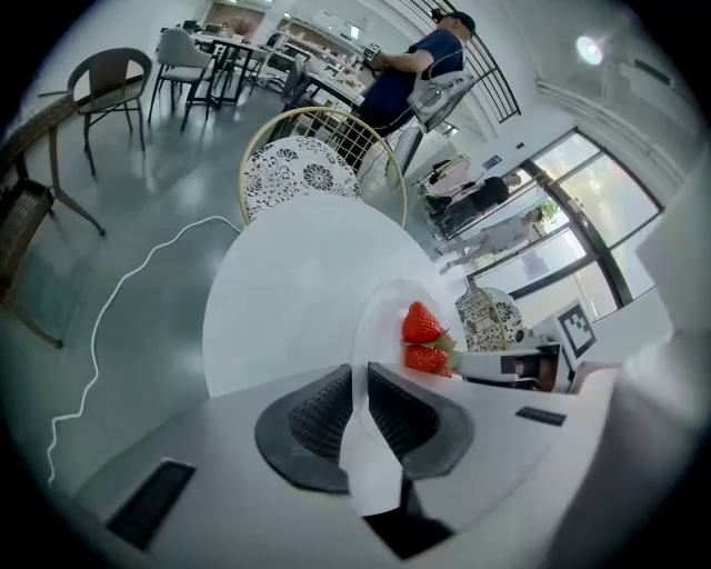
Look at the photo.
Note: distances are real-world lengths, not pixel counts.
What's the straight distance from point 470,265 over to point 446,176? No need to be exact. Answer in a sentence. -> The straight-line distance between point 470,265 and point 446,176 is 205 cm.
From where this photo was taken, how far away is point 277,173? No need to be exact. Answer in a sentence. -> The camera is separated from point 277,173 by 38 cm.
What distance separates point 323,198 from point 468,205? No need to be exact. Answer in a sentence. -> Point 323,198 and point 468,205 sit about 349 cm from each other.
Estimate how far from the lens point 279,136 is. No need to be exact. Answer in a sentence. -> The camera's distance to point 279,136 comes out to 115 cm.
